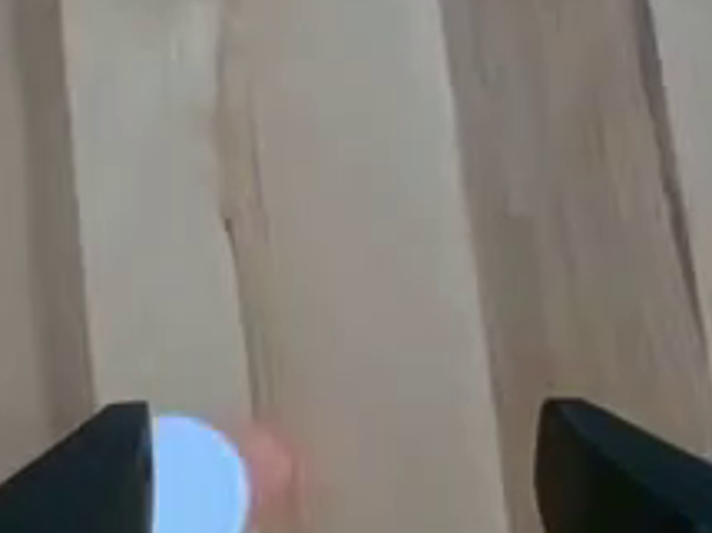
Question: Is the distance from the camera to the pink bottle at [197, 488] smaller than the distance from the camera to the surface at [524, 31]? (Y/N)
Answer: Y.

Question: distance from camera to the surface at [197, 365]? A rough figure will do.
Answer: 24 centimetres.

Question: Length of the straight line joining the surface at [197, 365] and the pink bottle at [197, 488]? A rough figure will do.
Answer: 7 centimetres.

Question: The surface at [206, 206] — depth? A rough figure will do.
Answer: 24 centimetres.

